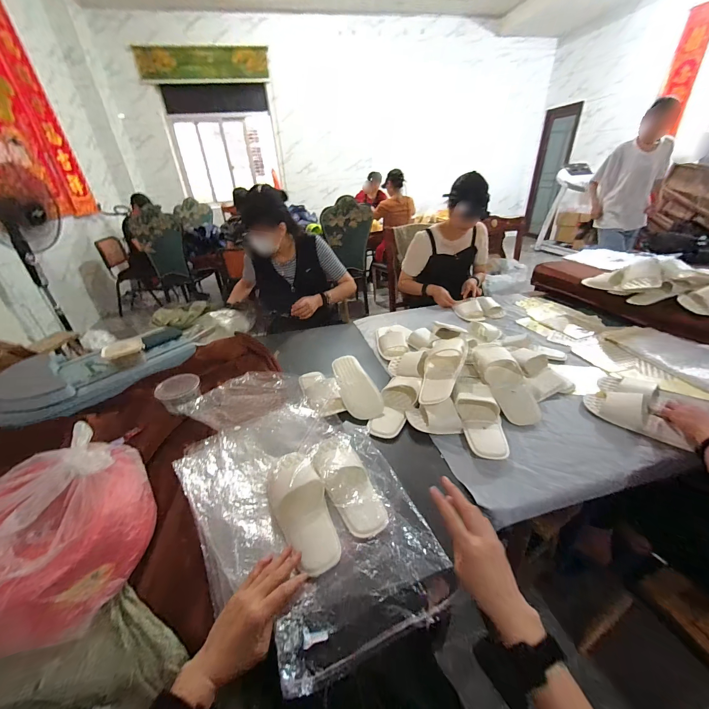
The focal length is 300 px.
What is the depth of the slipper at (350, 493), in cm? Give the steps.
Opposite edges: (324, 440), (375, 536)
Actual size across the line of sight ≈ 22.6 cm
Size in pixels = √((375 − 324)² + (536 − 440)²) = 109 px
Distance = focal length × actual size / size in pixels = 300 × 22.6 / 109 = 62.2 cm
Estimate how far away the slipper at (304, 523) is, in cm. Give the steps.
Opposite edges: (284, 455), (319, 575)
Actual size across the line of sight ≈ 24.0 cm
Size in pixels = √((319 − 284)² + (575 − 455)²) = 125 px
Distance = focal length × actual size / size in pixels = 300 × 24.0 / 125 = 57.6 cm
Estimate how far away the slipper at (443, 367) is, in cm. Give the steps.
Opposite edges: (453, 338), (428, 405)
Actual size across the line of sight ≈ 20.6 cm
Size in pixels = √((453 − 428)² + (405 − 338)²) = 72 px
Distance = focal length × actual size / size in pixels = 300 × 20.6 / 72 = 85.8 cm
